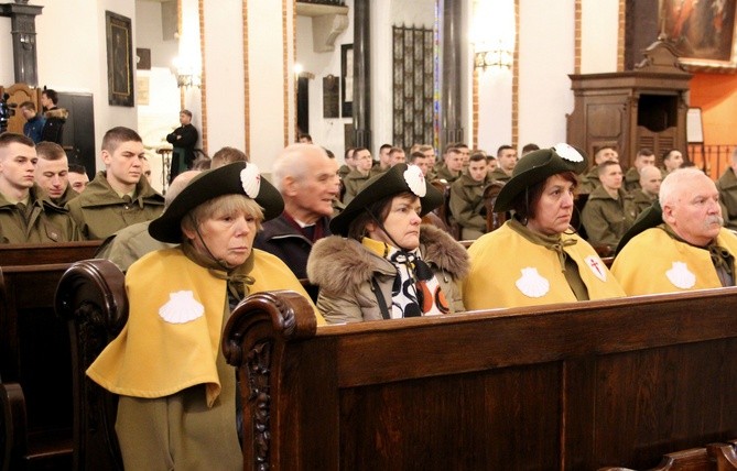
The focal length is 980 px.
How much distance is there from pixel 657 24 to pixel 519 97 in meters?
2.68

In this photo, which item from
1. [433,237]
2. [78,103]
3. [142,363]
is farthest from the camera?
[78,103]

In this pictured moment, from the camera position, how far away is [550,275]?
4027 mm

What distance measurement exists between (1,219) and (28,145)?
0.48 m

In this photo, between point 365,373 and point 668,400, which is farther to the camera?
point 668,400

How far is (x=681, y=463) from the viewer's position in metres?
2.91

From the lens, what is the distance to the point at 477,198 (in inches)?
421

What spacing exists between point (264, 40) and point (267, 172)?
7.44 ft

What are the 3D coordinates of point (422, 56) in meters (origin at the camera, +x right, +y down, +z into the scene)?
(1.13, -3.76, 20.62)

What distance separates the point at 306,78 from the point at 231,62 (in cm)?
730

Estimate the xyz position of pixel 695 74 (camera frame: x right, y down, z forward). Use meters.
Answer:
(5.69, -2.81, 17.06)

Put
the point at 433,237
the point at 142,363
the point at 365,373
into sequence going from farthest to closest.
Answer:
the point at 433,237 > the point at 142,363 > the point at 365,373

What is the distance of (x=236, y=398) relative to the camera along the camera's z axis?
297cm

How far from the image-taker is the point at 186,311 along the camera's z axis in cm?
297

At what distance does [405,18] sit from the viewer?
2050 cm

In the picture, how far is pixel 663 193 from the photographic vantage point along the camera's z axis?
14.5ft

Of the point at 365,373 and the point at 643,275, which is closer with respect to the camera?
the point at 365,373

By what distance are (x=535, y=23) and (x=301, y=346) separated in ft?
42.4

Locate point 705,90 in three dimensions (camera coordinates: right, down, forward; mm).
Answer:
(5936, -2551, 17281)

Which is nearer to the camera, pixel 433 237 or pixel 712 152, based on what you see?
pixel 433 237

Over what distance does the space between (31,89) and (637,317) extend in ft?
36.2

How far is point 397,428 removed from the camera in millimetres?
2477

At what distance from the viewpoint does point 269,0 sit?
54.9ft
